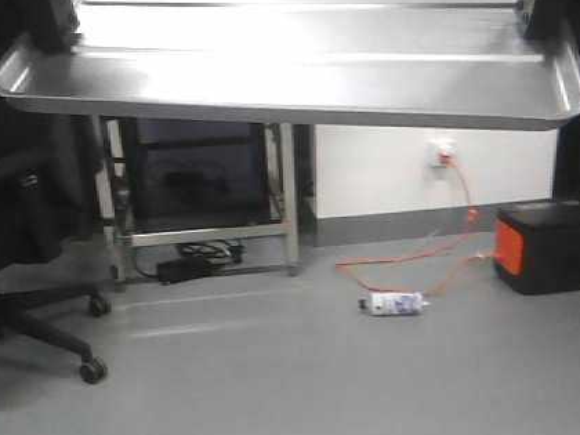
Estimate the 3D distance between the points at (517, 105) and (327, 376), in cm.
151.5
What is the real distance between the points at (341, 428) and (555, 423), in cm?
47.8
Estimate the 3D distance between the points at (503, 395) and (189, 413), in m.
0.747
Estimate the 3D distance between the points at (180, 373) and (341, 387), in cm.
41.9
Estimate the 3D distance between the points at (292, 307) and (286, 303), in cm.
3.3
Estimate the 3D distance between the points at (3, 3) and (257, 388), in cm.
147.7
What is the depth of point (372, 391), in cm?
168.0
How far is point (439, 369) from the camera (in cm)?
175.6
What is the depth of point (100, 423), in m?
1.584
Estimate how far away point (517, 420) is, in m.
1.544
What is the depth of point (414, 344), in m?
1.885
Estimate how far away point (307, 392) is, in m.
1.684
